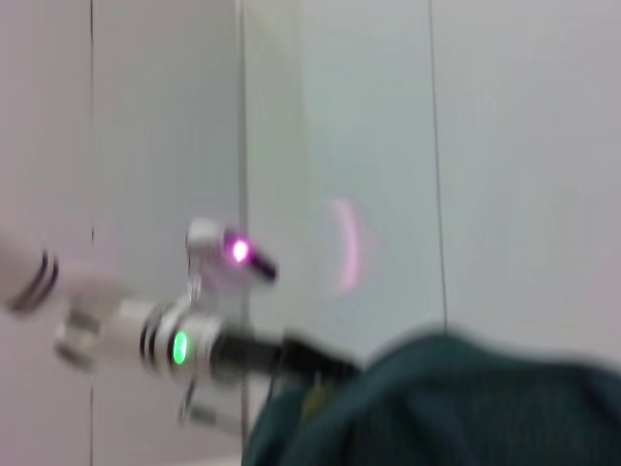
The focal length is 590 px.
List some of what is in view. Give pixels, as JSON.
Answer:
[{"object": "bag", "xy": [457, 404]}]

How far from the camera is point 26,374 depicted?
142.3 cm

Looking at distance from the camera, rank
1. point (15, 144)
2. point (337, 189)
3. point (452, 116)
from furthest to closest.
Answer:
1. point (15, 144)
2. point (337, 189)
3. point (452, 116)

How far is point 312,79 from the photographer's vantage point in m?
1.14

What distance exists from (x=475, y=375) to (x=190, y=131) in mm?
1430

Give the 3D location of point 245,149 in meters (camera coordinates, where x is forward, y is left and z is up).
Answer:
(1.631, 0.200, 0.240)

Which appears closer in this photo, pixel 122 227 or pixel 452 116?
pixel 452 116

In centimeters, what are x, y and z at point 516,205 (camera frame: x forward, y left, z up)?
(70.4, -23.8, 3.6)

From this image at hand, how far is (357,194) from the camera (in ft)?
3.33

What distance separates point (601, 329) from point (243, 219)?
1.13 metres

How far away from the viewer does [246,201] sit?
162.0 cm

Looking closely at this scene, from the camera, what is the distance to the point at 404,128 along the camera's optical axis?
898mm

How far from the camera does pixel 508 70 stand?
70.9cm

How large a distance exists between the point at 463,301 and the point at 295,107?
0.71 m

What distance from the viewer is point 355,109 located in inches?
39.97

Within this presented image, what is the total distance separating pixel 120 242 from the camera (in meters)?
1.52

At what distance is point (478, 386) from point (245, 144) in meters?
1.43

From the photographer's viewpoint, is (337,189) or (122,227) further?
(122,227)
